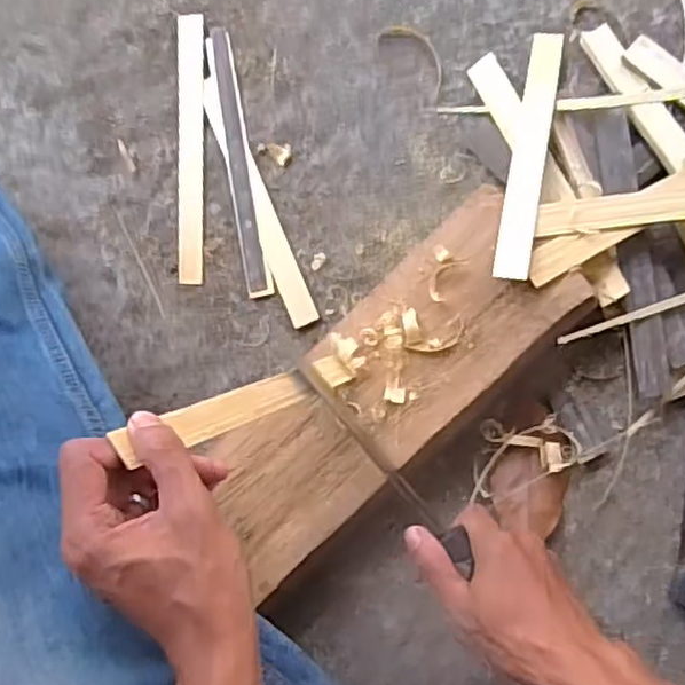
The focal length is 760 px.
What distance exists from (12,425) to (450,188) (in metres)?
0.370

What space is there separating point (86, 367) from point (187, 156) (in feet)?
0.710

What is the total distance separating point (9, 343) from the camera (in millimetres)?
548

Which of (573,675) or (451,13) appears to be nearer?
(573,675)

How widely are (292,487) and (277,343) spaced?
132 mm

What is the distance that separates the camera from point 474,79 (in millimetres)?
632

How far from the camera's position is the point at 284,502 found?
1.874ft

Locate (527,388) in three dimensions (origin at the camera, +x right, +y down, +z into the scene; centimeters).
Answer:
(14.4, 3.7, 58.8)

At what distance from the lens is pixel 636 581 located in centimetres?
55.7

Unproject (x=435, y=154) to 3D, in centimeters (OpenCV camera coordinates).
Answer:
(7.6, -15.0, 63.3)

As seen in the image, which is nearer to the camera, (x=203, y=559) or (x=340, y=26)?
(x=203, y=559)

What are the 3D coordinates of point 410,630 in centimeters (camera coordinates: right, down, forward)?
(5.5, 23.2, 59.2)

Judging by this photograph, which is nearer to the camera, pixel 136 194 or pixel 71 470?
pixel 71 470

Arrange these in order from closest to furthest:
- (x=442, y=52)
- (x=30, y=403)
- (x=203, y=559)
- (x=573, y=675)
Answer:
(x=203, y=559), (x=573, y=675), (x=30, y=403), (x=442, y=52)

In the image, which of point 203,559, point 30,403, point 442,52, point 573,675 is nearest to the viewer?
point 203,559

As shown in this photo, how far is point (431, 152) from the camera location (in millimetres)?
634

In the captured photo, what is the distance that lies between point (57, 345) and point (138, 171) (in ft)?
0.640

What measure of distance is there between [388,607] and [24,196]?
478 mm

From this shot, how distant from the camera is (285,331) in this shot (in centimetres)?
64.3

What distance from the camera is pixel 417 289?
0.562 metres

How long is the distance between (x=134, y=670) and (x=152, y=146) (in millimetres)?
454

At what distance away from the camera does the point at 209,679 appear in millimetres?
342

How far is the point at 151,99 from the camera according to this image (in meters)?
0.688
